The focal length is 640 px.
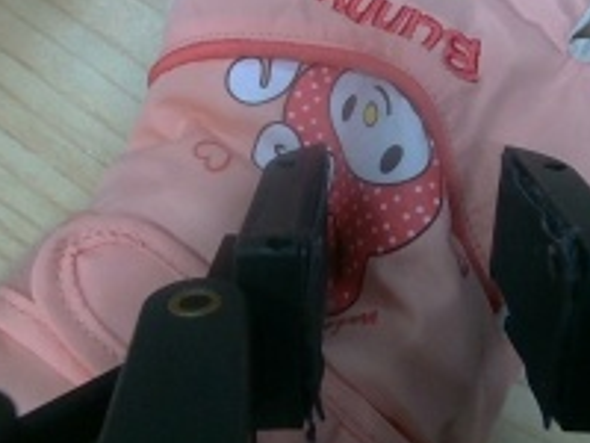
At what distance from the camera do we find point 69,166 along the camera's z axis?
0.142 metres

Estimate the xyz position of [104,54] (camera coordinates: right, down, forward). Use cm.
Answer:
(-4.3, -3.8, 14.9)

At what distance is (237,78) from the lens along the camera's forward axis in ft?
0.387

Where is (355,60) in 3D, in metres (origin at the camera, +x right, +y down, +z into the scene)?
(0.011, -0.029, 0.115)

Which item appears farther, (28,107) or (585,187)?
(28,107)

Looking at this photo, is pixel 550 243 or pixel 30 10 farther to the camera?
pixel 30 10

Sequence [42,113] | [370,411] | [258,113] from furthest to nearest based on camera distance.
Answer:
[42,113] → [258,113] → [370,411]

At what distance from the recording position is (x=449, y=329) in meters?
0.101

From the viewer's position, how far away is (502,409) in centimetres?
13.4

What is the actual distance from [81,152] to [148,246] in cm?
5.3

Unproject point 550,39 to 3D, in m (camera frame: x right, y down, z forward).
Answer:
(0.051, -0.036, 0.123)

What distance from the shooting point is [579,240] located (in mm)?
71

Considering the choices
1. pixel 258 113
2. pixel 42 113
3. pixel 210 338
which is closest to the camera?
pixel 210 338

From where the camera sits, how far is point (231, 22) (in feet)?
0.402

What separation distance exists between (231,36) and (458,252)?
5.8cm

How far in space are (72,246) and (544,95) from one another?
0.090m

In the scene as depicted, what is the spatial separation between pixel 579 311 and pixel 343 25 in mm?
71

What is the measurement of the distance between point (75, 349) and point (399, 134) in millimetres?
61

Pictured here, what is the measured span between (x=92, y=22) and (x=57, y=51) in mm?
11

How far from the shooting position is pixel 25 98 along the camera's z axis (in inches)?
5.71

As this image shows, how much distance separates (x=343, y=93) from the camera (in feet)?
0.372

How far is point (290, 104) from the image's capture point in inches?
4.50

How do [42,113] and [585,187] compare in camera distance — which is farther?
[42,113]
